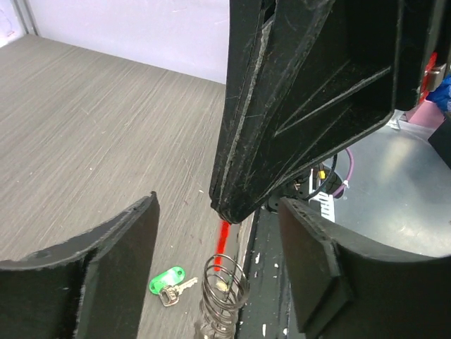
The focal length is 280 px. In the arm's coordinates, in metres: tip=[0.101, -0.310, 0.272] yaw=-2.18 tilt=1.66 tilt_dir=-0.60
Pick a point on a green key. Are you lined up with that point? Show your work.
Green key: at (173, 277)
Spot straight below the gripper: (219, 204)
Gap right in the image ~ -0.036 m
Gap up in the image ~ 0.065 m (as if seen from straight overhead; perspective puts the point's pixel below the landing spot)
Image right, in the arm's axes = (cos(yaw), sin(yaw)) = (cos(-2.18), sin(-2.18)) = (-0.572, -0.820)
Image up, in the arm's axes = (-sin(yaw), cos(yaw)) = (0.820, -0.572)
Move = gap right * image right + gap up * image up = -0.036 * (-0.572, -0.820) + 0.065 * (0.820, -0.572) = (0.074, -0.008) m
New position = tip + move = (0.101, -0.310) + (0.074, -0.008) = (0.175, -0.318) m
Distance to move = sqrt(0.074**2 + (-0.008)**2) = 0.074 m
Lined up (within 0.02 m)? 0.074 >= 0.02, so no
